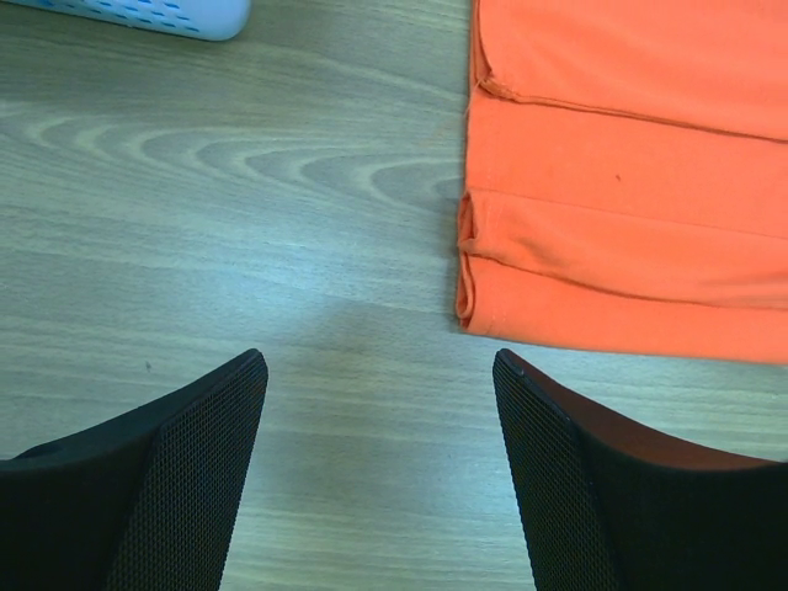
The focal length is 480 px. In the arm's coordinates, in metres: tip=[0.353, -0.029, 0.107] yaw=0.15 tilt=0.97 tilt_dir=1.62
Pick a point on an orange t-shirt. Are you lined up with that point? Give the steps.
Orange t-shirt: at (616, 185)
Going straight down, the gripper lands at: (358, 347)
Error right in the image ≈ 0.143 m
Error up in the image ≈ 0.090 m
Image right, in the arm's axes = (cos(yaw), sin(yaw)) = (cos(0.15), sin(0.15)) = (0.989, 0.149)
Image up, in the arm's axes = (-sin(yaw), cos(yaw)) = (-0.149, 0.989)
Move = error right × image right + error up × image up = 0.143 × (0.989, 0.149) + 0.090 × (-0.149, 0.989) = (0.128, 0.110) m
Goal = tip + move = (0.353, -0.029) + (0.128, 0.110) = (0.481, 0.081) m
Distance to move = √(0.128² + 0.110²) = 0.169 m
Lined up (within 0.02 m)? 0.169 ≥ 0.02, so no
